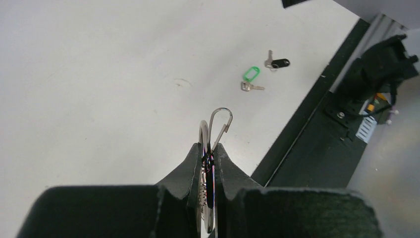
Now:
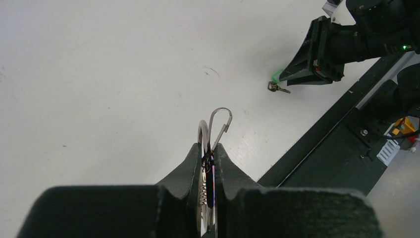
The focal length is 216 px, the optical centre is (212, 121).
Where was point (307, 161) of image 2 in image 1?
[291, 154]
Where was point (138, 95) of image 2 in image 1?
[113, 120]
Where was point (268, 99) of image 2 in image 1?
[244, 100]
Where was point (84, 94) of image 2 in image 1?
[58, 129]
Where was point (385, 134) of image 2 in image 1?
[360, 112]
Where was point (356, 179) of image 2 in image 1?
[340, 161]
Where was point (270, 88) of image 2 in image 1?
[243, 88]
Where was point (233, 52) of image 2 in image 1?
[202, 58]
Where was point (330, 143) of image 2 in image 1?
[310, 131]
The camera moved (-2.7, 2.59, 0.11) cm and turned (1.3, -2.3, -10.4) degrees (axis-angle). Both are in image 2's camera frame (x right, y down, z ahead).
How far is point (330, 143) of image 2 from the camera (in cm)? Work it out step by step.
Same point in image 1: (310, 131)
Lens distortion: small
Without the rotation = (310, 131) rotated by (-1.3, 2.3, 10.4) degrees = (317, 155)
Shift in x = 317 - 330 = -13 px
Pixels from centre = 317 - 212 = 105 px
Depth = (focal length * move right - pixels from centre * move ahead) / shift = (216 * (-2.7) - 105 * 0.11) / (-13) = (-583.2 - 11.55) / (-13) = -594.75 / (-13) = 45.8 cm
